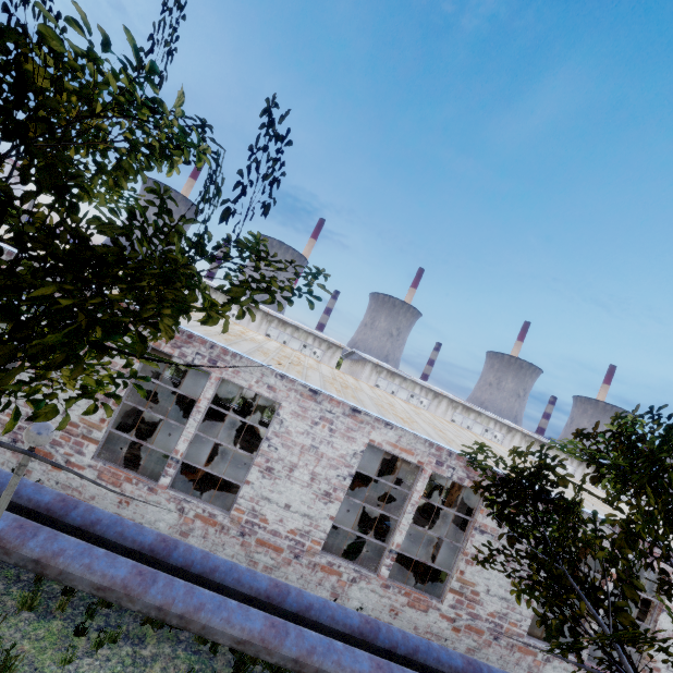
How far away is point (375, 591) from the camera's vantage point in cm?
920

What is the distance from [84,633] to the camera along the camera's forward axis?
5.59 meters

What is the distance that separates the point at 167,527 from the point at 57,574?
3.52m

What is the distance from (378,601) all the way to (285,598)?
12.2ft

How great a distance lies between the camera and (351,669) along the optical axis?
5843 millimetres

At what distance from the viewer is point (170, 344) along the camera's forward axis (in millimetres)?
8949

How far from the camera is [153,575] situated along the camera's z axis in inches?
226

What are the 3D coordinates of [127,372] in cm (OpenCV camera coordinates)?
(-529, 94, 879)

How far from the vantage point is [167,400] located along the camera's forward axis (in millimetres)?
19123

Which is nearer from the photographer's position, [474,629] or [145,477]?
[145,477]

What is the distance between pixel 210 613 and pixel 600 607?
6510mm

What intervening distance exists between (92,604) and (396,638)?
5.84 m

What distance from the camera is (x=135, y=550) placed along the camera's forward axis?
6451 millimetres

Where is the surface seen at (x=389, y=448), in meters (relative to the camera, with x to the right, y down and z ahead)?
(1.44, 3.06, 9.45)

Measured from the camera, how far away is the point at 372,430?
30.9 feet

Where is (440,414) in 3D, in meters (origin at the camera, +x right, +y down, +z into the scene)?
(9.75, 7.37, 32.63)

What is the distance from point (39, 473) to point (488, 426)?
3328cm

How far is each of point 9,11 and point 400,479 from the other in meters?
19.7

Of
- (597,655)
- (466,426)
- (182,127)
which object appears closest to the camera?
(182,127)

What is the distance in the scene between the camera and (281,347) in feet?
45.3

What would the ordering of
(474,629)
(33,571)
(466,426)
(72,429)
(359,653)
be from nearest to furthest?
(33,571), (359,653), (72,429), (474,629), (466,426)

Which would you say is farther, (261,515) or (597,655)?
(597,655)
